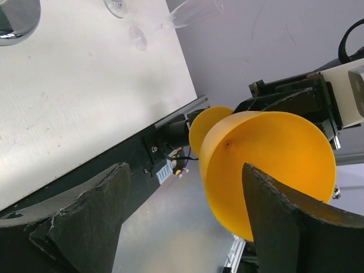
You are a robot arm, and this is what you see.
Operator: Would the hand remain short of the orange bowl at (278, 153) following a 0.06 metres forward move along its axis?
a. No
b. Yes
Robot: a
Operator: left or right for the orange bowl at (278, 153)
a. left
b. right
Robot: b
